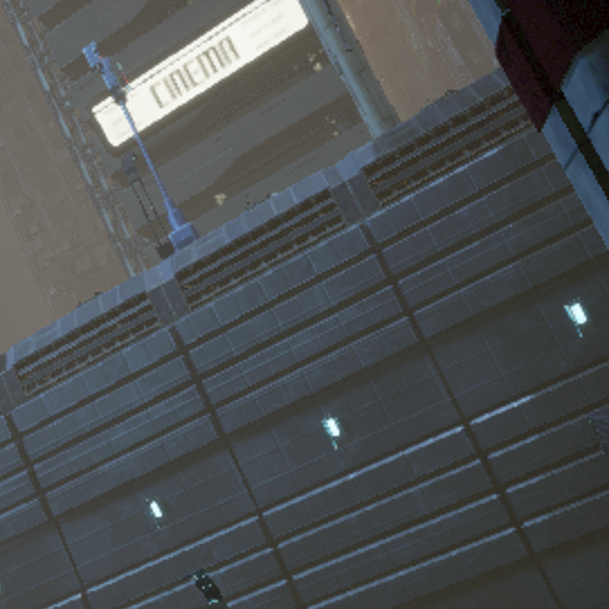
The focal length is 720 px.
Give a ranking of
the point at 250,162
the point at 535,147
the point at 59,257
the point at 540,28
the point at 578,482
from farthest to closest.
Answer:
the point at 59,257, the point at 250,162, the point at 535,147, the point at 578,482, the point at 540,28

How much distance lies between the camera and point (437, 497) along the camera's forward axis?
18.9 metres

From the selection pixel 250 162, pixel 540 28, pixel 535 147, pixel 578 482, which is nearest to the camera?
pixel 540 28

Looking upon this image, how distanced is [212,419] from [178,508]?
2841 millimetres

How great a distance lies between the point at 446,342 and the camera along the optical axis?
64.5 ft

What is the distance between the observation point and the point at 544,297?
19501 millimetres

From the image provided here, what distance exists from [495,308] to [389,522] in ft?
20.1

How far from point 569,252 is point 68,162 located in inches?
2154

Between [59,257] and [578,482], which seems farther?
[59,257]

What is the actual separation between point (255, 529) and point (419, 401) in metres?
5.64

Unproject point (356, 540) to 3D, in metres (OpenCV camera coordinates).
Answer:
(1.33, 6.39, 19.03)

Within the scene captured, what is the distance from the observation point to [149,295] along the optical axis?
837 inches

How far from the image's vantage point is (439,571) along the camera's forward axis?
61.2ft

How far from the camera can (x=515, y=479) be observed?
18790 millimetres

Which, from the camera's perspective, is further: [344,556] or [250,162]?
[250,162]

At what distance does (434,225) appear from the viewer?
65.4 ft

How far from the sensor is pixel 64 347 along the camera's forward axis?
2149cm

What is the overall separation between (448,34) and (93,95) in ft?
98.4

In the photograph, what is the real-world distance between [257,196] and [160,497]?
16554 millimetres

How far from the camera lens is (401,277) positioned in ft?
65.8

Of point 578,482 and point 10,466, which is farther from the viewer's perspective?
point 10,466

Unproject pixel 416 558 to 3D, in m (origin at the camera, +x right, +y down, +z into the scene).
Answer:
(2.86, 6.71, 18.76)

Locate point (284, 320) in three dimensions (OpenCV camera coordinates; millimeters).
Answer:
(-656, 545, 20145)
